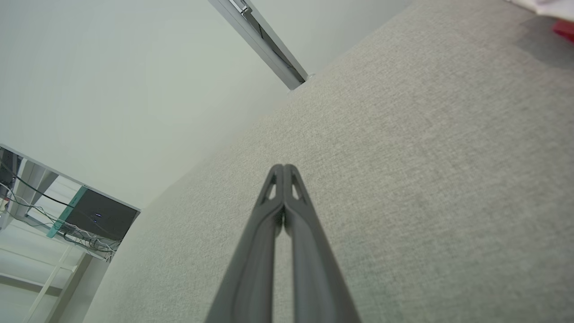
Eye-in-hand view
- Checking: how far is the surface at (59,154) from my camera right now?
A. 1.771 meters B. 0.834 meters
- B
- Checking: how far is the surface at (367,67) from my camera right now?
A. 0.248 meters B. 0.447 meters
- A
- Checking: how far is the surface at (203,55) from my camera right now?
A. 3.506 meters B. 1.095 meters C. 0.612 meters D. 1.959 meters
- C
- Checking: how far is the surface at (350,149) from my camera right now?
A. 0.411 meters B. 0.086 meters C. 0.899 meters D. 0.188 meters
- D
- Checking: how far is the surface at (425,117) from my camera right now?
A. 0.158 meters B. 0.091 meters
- A
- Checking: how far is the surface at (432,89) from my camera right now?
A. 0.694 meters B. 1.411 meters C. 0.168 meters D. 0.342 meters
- C
